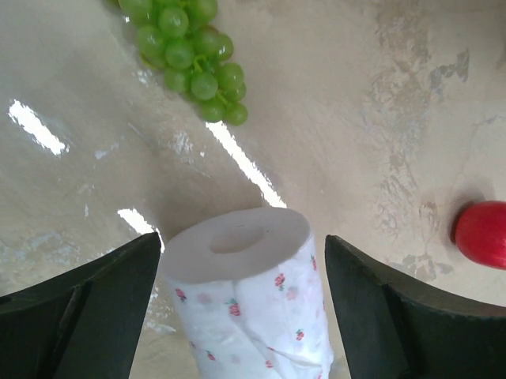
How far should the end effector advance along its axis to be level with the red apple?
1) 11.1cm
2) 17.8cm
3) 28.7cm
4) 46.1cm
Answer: 1
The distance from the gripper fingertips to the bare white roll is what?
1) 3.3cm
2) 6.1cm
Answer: 1
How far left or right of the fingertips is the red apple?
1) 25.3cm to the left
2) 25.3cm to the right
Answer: 2
